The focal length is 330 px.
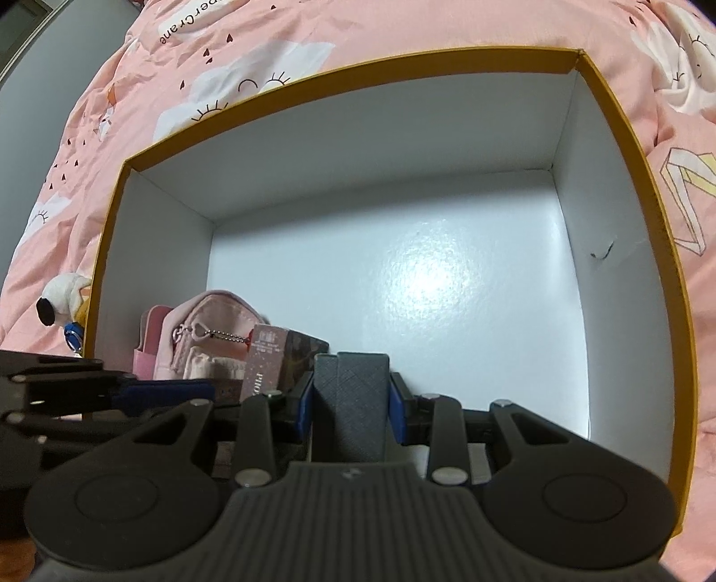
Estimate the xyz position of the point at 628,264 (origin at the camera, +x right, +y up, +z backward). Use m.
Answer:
(0.127, 0.016, -0.115)

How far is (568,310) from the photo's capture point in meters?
0.184

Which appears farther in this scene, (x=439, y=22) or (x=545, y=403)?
(x=439, y=22)

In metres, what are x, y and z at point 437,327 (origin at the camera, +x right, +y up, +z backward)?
(0.054, -0.019, -0.210)

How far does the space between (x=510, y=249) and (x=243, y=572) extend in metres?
0.222

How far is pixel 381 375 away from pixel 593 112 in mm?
164

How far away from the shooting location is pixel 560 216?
196 millimetres

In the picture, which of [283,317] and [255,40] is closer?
[283,317]

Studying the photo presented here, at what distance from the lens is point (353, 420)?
127mm

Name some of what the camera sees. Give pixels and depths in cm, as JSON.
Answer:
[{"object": "white box floor", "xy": [426, 286], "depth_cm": 21.8}, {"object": "dark grey textured case", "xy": [354, 399], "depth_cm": 12.9}, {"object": "pink bedspread", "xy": [201, 58], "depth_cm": 35.4}]

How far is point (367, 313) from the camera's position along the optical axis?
22.6 centimetres

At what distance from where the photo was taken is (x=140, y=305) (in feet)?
0.668

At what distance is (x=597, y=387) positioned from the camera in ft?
0.511

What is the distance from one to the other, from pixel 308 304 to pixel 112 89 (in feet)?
2.040

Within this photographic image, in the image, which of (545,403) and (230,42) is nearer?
(545,403)

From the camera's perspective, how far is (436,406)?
93 millimetres

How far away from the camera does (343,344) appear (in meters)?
0.227

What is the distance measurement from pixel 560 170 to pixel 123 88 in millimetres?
703
